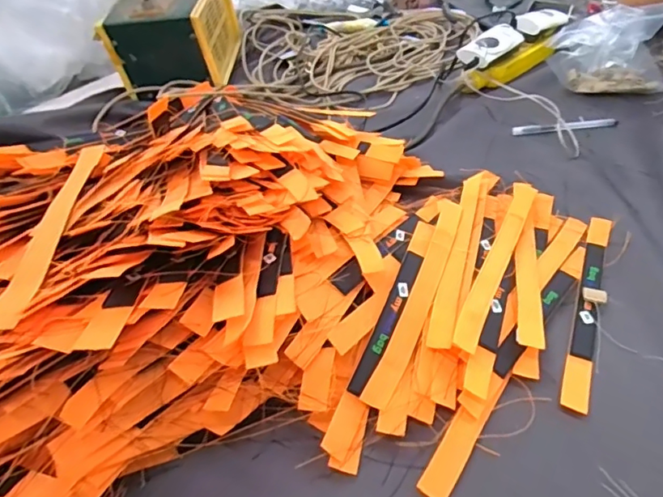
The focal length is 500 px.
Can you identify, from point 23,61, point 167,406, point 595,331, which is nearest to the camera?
point 167,406

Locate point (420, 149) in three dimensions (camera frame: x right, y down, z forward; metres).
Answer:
(0.112, -0.122, 0.601)

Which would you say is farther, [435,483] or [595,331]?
[595,331]

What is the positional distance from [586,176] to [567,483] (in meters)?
0.344

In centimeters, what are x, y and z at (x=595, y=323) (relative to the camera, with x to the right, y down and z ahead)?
(22.7, 6.4, 40.7)

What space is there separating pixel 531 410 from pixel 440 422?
2.71 inches

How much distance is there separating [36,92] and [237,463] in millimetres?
617

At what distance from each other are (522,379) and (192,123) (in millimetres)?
399

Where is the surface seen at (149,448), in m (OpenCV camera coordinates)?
(-0.115, 0.129, 0.355)

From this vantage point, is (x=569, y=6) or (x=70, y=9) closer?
(x=70, y=9)

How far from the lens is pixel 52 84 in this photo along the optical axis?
0.751m

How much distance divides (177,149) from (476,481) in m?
0.373

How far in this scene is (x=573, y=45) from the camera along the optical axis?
2.164ft

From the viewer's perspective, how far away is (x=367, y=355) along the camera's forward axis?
0.388m

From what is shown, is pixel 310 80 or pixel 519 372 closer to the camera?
pixel 519 372

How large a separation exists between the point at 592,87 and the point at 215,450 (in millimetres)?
637

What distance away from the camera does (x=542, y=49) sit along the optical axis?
2.271 feet

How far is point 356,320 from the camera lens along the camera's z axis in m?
0.400

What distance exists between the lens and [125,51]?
67.8cm

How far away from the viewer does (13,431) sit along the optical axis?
0.329 m

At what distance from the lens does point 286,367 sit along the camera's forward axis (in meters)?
0.376

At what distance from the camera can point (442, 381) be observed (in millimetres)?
375

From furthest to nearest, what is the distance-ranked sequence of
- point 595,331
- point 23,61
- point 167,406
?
point 23,61, point 595,331, point 167,406
